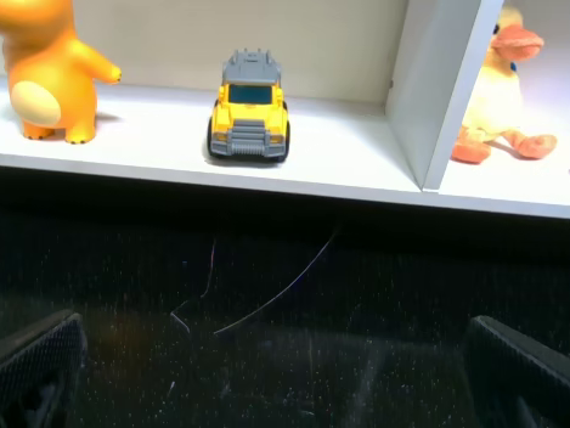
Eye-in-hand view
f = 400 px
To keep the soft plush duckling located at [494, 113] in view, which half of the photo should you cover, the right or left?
left
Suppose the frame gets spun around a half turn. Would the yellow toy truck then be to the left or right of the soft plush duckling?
right
